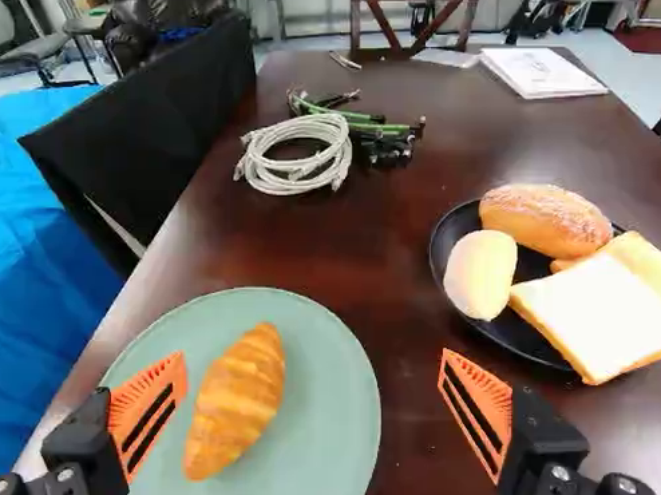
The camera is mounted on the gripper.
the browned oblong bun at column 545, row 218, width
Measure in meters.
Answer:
Roughly 0.073 meters.
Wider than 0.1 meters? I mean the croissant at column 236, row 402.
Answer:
No.
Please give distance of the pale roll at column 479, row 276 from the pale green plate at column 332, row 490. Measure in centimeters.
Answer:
Roughly 23.2 centimeters.
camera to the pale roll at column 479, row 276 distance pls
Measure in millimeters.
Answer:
Roughly 310 millimeters.
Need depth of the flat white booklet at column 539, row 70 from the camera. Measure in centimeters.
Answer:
Roughly 71.0 centimeters.
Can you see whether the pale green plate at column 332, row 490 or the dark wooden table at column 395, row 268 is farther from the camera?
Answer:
The dark wooden table.
